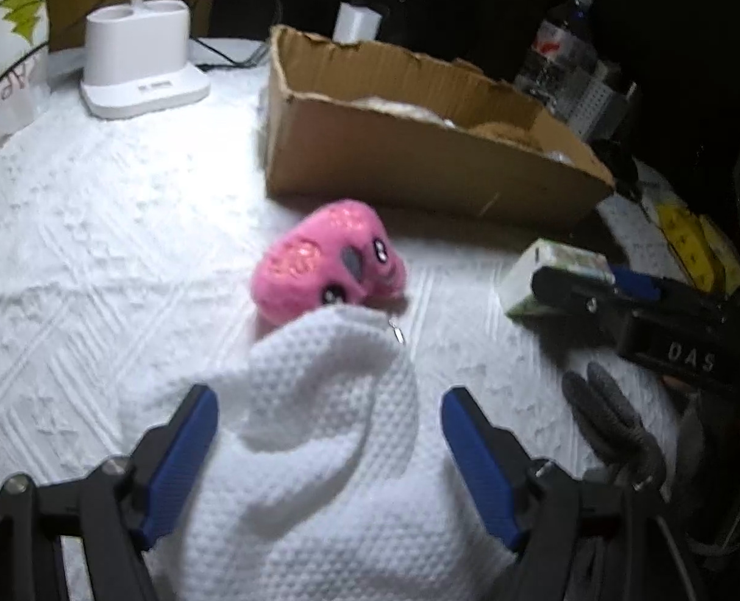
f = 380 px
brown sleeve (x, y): no brown sleeve in this image
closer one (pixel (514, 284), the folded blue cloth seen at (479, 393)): not found
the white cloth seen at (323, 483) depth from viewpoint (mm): 114
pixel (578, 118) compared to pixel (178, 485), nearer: pixel (178, 485)
